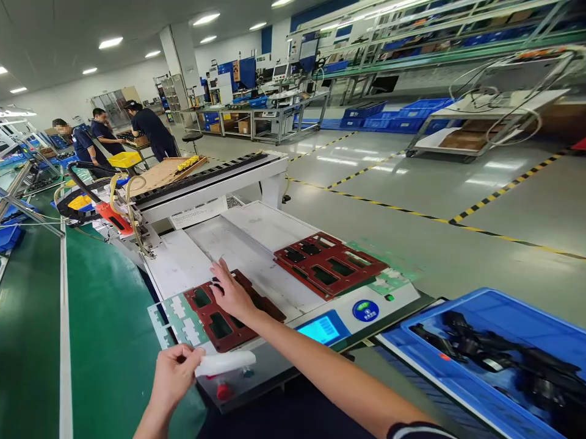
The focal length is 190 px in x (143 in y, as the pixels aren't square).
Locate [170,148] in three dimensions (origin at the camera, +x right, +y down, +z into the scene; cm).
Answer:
(-152.0, -137.5, 236.1)

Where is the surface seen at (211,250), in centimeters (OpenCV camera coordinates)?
(-30.0, 18.0, 78.5)

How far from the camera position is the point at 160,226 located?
0.995m

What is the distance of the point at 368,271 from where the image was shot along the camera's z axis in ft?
2.426

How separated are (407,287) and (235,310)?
63.7 centimetres

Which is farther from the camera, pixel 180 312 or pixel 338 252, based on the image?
pixel 338 252

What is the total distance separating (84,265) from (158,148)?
248.5 centimetres

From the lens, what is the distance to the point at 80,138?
1689 mm

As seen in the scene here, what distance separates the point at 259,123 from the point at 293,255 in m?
4.481

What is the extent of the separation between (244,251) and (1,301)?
139.8 centimetres

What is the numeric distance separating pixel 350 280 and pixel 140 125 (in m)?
3.060

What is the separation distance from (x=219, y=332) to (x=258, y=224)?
56.2 cm

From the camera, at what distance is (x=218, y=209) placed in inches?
36.61

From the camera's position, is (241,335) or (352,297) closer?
(241,335)

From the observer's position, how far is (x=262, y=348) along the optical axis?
571 mm

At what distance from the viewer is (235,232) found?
897 mm

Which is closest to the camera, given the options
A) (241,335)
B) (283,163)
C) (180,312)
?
(241,335)

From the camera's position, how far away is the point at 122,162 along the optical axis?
2029 mm

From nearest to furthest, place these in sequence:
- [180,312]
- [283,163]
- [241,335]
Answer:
[241,335] < [180,312] < [283,163]

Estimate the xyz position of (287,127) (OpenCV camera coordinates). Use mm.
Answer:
(-74, -2251, 4082)

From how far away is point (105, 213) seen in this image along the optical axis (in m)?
0.308

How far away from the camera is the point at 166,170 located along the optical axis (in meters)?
1.906
